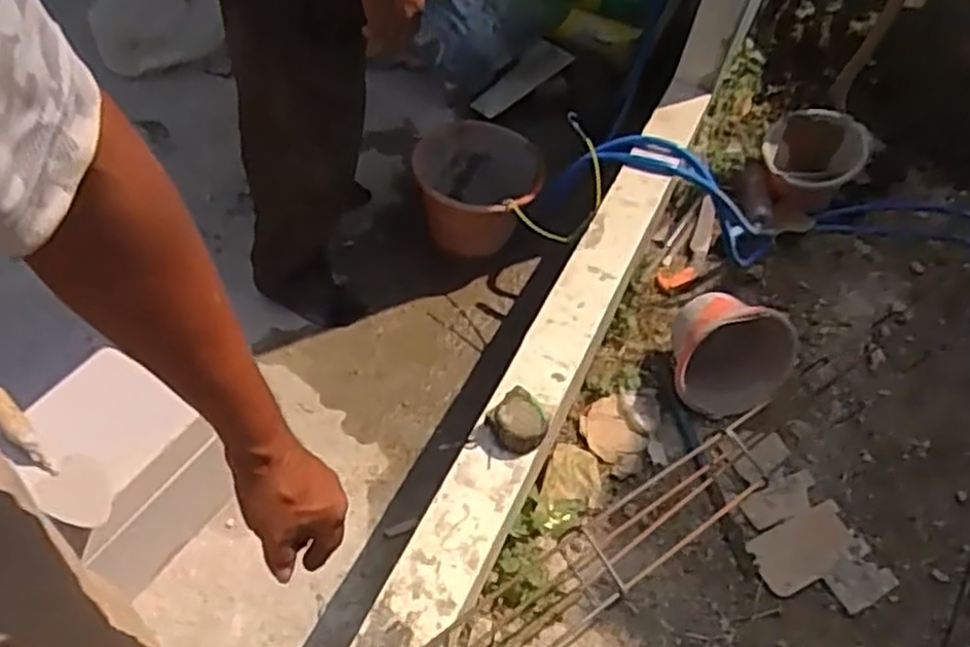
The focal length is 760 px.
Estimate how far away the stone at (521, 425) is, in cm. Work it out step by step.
Edge pixels: (539, 401), (497, 444)
True size ≈ 8.4 cm
Size in the image = sqrt((539 - 497)^2 + (444 - 401)^2) = 60 px
Distance from the camera = focal length * true size / size in the image = 760 * 8.4 / 60 = 106.4 cm
